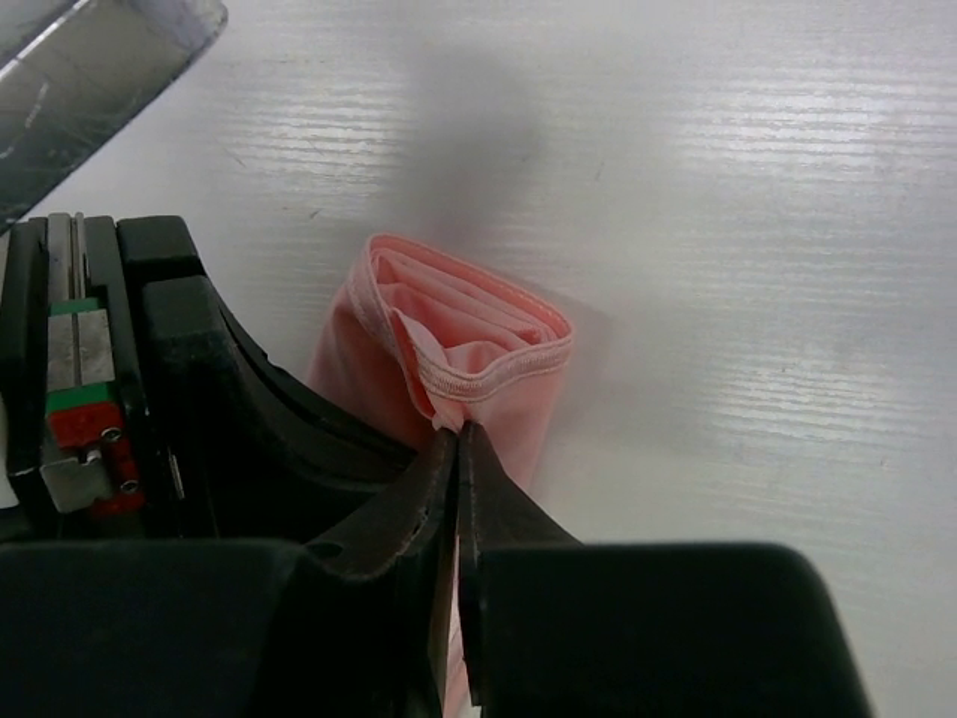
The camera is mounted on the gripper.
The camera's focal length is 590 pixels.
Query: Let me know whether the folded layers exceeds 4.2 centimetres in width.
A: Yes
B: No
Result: A: Yes
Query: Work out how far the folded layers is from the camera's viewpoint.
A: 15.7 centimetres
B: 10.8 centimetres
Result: A: 15.7 centimetres
